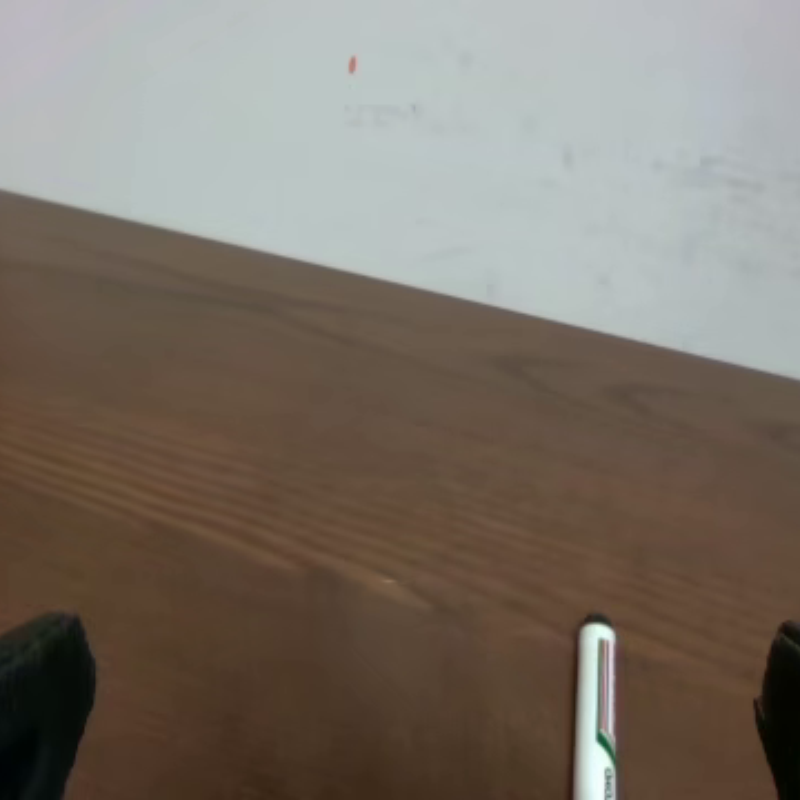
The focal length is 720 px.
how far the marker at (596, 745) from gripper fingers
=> approx. 20.0 centimeters
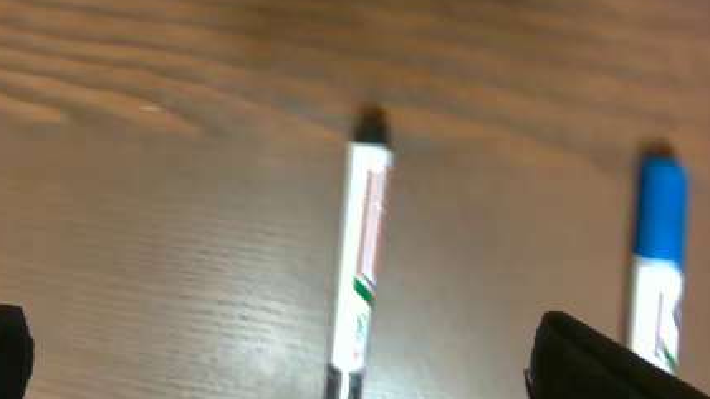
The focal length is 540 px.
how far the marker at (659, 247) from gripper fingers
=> approx. 18.0 centimeters
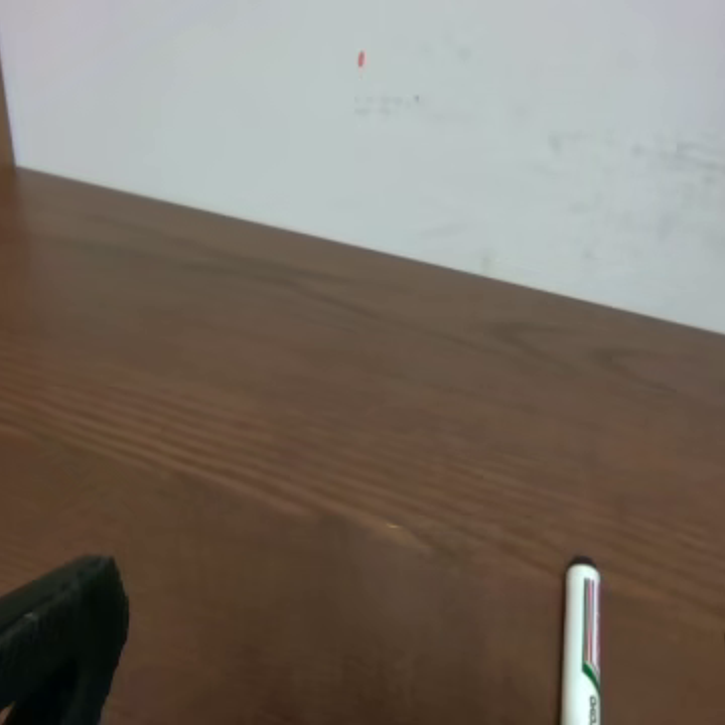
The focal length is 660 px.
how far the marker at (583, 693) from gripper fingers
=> approx. 19.7 centimeters
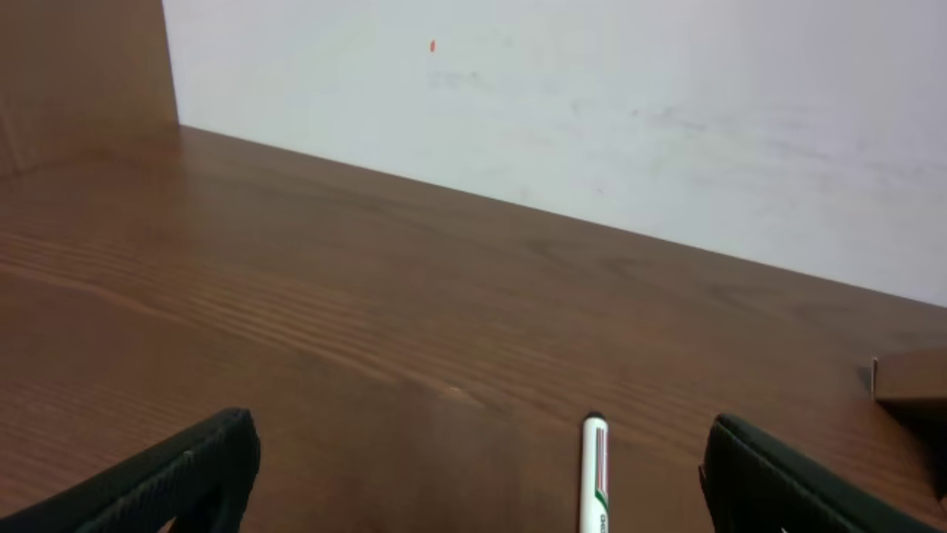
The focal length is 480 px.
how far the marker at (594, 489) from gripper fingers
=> approx. 20.6 centimeters
